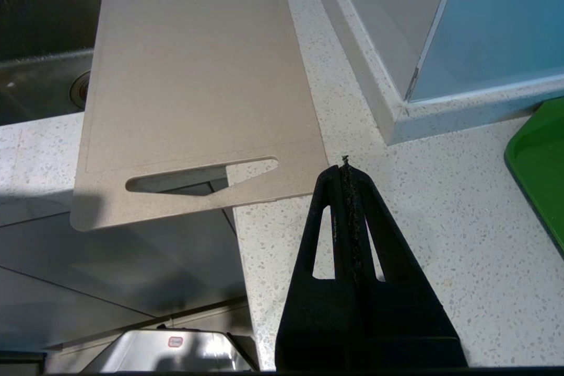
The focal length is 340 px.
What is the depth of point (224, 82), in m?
0.403
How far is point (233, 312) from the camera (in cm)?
114.0
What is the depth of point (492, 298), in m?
0.296
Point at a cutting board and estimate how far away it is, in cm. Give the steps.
Pixel: (195, 89)
Opposite edges: (84, 117), (308, 81)
Apparent size = √((308 - 84)² + (117 - 81)²) = 227 px
Real size ≈ 25.6 cm
Distance = focal length × real size / apparent size = 340 × 25.6 / 227 = 38.3 cm
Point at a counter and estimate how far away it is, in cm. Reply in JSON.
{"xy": [445, 219], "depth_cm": 33.1}
